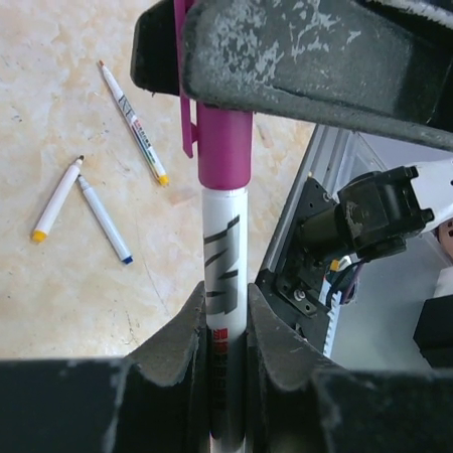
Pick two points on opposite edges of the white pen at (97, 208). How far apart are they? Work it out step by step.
True size ≈ 8.5 cm
Endpoints: (79, 175), (129, 263)
Size in the image = √((129 - 79)² + (263 - 175)²) = 101 px
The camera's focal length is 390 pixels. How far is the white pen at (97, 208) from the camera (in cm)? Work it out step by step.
Depth = focal length × true size / size in the image = 390 × 8.5 / 101 = 32.8 cm
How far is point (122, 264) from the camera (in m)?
0.34
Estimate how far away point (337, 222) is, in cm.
44.7
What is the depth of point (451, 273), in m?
0.73
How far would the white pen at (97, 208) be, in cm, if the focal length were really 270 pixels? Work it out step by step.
Depth = focal length × true size / size in the image = 270 × 8.5 / 101 = 22.7 cm
